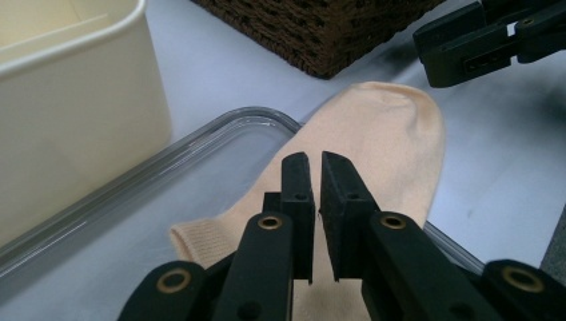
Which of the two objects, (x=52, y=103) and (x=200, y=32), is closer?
(x=52, y=103)

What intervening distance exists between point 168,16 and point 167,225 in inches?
7.63

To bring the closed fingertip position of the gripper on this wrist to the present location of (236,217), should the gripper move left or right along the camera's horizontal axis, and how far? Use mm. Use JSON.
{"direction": "left", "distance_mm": 31}

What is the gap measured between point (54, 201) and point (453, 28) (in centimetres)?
24.1

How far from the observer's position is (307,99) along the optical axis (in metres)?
0.198

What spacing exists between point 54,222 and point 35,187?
0.074 feet

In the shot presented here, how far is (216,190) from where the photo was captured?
152 millimetres

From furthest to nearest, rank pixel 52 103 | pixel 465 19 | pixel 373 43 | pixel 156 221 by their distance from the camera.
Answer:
pixel 373 43 → pixel 465 19 → pixel 156 221 → pixel 52 103

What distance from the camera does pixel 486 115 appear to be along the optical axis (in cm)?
19.9

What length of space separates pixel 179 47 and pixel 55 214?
5.77 inches

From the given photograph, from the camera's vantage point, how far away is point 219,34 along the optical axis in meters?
0.238

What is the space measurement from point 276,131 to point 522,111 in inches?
6.93

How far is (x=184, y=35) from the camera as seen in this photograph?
232 mm

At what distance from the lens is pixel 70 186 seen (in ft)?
0.426

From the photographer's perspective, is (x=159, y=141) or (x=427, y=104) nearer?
(x=159, y=141)

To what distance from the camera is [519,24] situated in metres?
0.140

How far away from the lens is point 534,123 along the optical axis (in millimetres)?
197

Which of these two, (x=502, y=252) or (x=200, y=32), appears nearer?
(x=502, y=252)

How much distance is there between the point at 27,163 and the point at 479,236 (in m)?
0.204

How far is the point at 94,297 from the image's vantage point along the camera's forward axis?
11.9 cm

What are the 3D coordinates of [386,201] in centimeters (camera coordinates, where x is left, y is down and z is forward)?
(-5.0, 1.9, 14.0)

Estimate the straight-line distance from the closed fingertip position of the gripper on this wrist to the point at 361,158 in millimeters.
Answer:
41

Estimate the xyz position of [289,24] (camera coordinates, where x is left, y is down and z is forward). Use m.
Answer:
(-0.004, -0.094, 0.200)

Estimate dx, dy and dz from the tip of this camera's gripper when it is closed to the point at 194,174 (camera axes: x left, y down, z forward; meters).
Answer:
(0.058, 0.000, 0.043)

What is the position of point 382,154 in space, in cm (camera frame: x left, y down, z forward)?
(-4.9, -0.3, 14.2)

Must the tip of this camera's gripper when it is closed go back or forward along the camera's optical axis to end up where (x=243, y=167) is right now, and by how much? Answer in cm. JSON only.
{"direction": "forward", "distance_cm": 4.8}

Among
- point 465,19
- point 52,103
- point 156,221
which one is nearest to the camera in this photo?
point 52,103
